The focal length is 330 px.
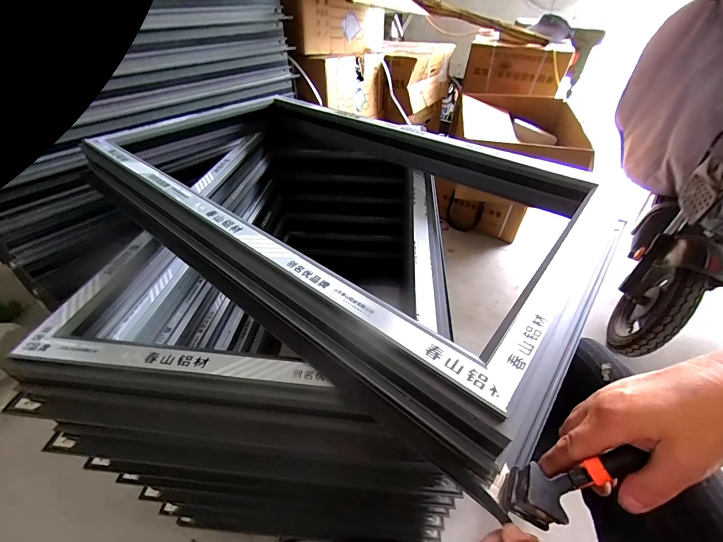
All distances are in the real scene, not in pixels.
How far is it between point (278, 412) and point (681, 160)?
4.623 ft

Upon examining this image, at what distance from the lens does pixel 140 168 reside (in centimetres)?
53.2

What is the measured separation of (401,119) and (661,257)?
104.1 cm

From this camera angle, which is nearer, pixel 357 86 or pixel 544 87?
pixel 357 86

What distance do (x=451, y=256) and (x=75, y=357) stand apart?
1412mm

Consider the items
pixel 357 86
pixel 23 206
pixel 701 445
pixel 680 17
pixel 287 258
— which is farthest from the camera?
pixel 357 86

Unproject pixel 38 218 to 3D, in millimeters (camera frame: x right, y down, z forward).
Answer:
(-703, -114, 712)

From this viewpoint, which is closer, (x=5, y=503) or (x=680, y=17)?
(x=5, y=503)

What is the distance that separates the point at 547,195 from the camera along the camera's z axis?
0.58 m

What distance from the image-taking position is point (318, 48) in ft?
3.69

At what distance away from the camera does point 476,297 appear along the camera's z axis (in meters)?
1.33

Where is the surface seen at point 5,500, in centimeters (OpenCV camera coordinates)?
(-85.3, 55.1, 78.5)

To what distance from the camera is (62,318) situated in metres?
0.40

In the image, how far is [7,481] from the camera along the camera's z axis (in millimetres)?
811

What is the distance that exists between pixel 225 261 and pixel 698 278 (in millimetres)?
1134

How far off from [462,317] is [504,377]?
1.04m

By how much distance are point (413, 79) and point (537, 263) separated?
99.3 cm

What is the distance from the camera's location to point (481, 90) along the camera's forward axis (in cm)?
177.1

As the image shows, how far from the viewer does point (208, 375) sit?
342mm

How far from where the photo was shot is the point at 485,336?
3.847 ft

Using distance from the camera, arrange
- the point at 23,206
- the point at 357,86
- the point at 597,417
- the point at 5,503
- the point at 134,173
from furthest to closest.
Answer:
the point at 357,86 → the point at 5,503 → the point at 23,206 → the point at 134,173 → the point at 597,417

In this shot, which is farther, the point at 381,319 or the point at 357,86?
the point at 357,86

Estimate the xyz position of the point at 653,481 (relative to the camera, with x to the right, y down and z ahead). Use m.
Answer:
(0.202, 0.146, 0.226)
